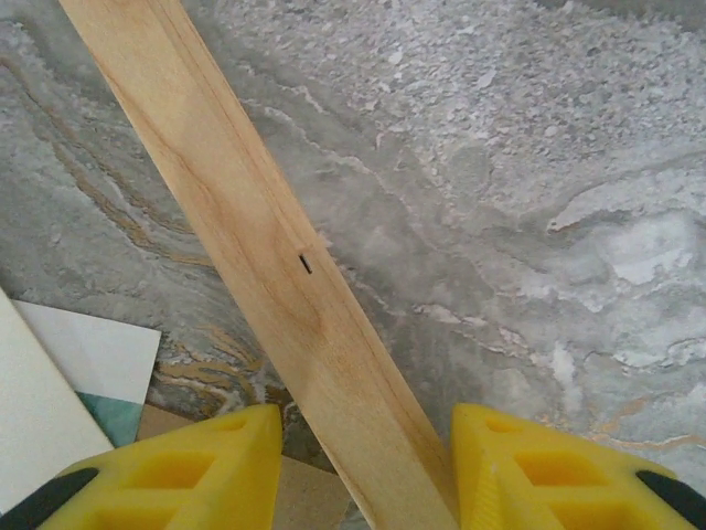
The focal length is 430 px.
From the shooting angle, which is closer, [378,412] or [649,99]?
[378,412]

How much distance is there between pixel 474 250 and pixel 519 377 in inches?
1.26

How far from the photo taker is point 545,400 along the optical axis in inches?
4.04

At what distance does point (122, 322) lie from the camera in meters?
0.095

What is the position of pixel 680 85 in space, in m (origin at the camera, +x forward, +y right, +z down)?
(0.110, 0.083, -0.046)

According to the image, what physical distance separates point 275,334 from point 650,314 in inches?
3.58

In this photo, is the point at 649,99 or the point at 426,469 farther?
the point at 649,99

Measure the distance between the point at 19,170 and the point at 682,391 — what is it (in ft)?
0.540

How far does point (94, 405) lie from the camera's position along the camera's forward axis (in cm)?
9.3

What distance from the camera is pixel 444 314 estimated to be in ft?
0.334

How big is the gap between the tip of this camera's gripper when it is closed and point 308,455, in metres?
0.015

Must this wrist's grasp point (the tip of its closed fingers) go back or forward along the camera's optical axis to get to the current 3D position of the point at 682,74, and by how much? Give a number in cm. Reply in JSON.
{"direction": "forward", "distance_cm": 1.7}

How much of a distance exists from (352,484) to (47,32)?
0.120 m

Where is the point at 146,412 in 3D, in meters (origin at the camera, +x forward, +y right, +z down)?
(0.093, -0.046, 0.032)

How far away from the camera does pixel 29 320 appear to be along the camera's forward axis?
93mm

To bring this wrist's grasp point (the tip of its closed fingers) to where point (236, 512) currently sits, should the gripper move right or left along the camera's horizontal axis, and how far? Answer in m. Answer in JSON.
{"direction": "left", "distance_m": 0.020}

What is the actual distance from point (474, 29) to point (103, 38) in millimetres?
84

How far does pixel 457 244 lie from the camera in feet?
0.338

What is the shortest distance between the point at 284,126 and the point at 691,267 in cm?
10.6

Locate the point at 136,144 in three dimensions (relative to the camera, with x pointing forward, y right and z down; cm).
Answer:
(9.8, -5.1, -2.8)

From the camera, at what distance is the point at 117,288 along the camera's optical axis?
9.6 cm

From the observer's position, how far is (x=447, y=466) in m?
0.089

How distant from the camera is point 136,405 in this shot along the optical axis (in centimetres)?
9.3

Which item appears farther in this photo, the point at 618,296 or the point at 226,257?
the point at 618,296

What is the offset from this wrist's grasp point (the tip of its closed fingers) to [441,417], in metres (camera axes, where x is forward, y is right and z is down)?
(0.007, 0.018, 0.000)
